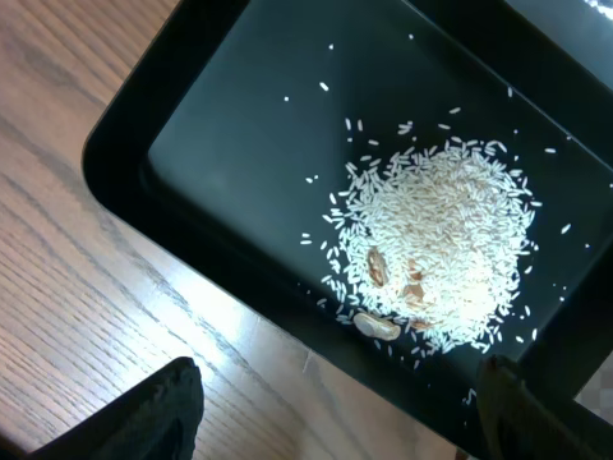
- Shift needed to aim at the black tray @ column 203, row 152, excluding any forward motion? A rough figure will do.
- Left 0.07 m, then up 0.01 m.
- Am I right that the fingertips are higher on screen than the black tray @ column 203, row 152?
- No.
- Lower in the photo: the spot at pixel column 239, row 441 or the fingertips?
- The spot at pixel column 239, row 441.
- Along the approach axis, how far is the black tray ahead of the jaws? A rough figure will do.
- Roughly 0.15 m.
